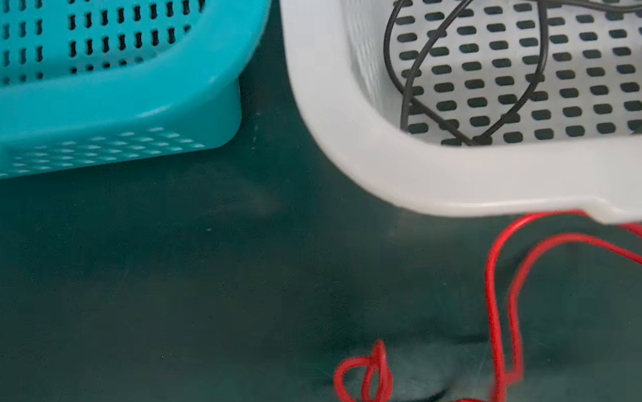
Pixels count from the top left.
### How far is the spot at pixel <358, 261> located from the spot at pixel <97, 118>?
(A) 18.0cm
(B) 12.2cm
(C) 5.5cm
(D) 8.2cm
B

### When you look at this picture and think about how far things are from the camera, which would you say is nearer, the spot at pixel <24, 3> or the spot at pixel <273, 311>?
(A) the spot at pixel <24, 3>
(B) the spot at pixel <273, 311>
B

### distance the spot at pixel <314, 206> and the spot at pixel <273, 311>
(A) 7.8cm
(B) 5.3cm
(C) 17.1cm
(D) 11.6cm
B

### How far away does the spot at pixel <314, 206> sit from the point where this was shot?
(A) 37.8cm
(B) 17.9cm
B

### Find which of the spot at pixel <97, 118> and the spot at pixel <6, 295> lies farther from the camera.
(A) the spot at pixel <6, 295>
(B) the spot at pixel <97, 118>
A

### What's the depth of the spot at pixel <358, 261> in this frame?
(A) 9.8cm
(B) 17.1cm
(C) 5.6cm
B

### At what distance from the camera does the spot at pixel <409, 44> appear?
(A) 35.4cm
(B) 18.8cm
B

